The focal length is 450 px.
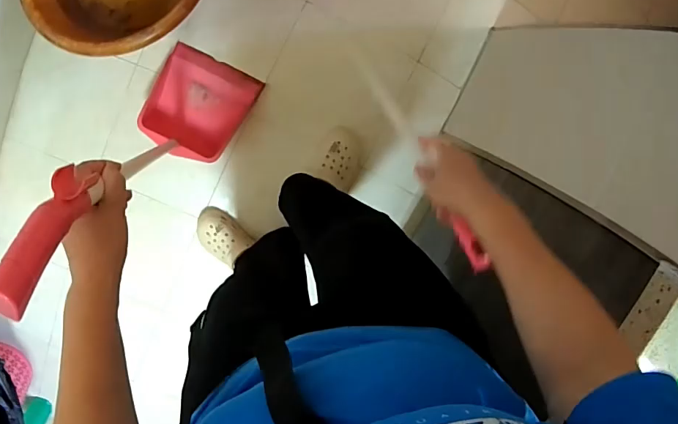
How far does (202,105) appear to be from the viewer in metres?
1.00

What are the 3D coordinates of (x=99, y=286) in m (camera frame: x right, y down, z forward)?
(-0.183, 0.056, 0.308)

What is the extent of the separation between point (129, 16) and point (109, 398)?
0.82m

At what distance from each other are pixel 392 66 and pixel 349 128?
0.18 m

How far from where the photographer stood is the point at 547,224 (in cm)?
68.7

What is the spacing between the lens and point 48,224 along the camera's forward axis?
0.24 metres

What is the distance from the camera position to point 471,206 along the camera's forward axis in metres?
0.42

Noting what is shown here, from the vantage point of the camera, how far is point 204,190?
1083 mm

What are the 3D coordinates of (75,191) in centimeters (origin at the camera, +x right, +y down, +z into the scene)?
(-17.3, -1.7, 26.2)

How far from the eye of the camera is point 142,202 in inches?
43.63

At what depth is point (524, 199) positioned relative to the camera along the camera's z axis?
2.516ft

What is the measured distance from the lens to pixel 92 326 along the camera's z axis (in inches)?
11.63

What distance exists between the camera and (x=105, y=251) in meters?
0.32

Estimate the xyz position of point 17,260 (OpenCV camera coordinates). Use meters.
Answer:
(-0.180, 0.024, 0.207)

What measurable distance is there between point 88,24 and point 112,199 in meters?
0.71

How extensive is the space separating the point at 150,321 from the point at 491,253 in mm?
1033
